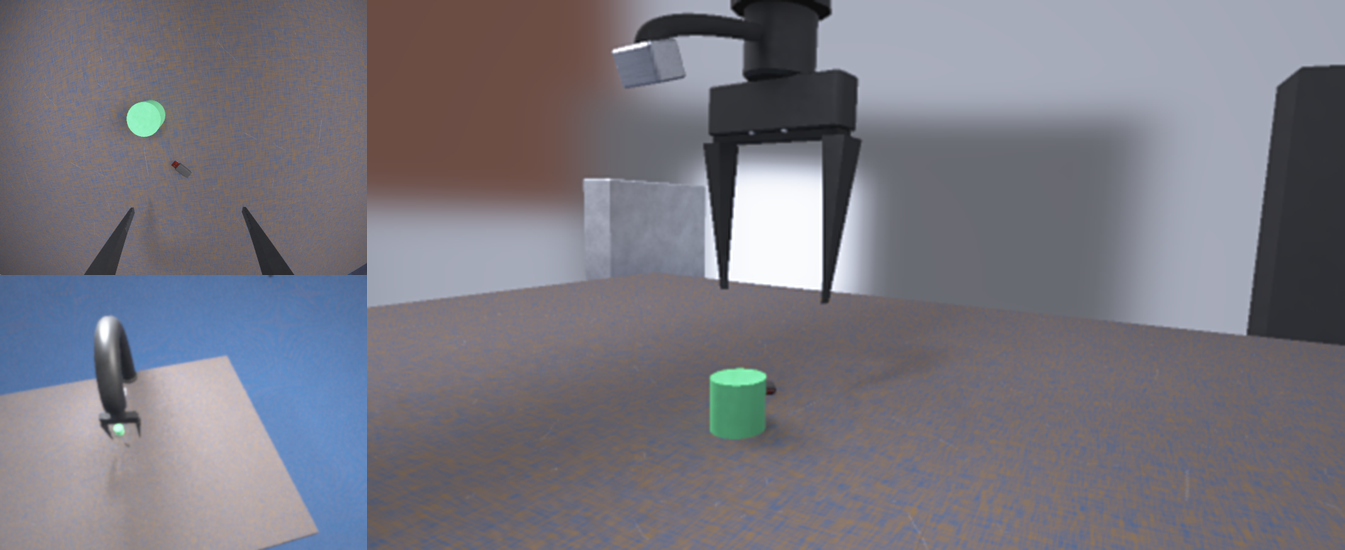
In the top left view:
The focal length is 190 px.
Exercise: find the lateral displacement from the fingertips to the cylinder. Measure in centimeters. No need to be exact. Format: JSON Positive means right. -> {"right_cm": -4}
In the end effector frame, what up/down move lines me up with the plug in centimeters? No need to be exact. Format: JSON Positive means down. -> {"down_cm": -1}
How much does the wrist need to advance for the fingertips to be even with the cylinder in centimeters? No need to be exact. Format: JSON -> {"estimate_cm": 4}
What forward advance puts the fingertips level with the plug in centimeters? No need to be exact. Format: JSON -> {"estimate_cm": 7}
